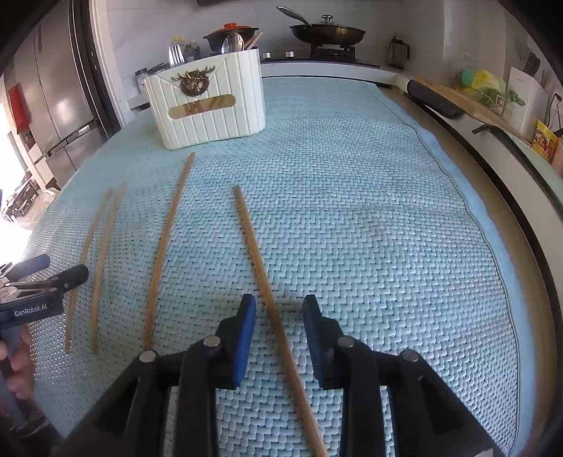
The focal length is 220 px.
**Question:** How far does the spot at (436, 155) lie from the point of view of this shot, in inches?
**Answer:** The spot at (436, 155) sits about 9.0 in away.

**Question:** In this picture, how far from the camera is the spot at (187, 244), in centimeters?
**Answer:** Somewhere near 16.2 cm.

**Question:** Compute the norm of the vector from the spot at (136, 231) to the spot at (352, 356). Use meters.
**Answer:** It's about 0.203 m.

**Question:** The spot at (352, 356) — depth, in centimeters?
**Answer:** Looks like 6.5 cm.

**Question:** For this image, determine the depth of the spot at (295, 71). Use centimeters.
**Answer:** The spot at (295, 71) sits about 51.9 cm away.

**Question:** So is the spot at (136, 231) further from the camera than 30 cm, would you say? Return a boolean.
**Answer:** false

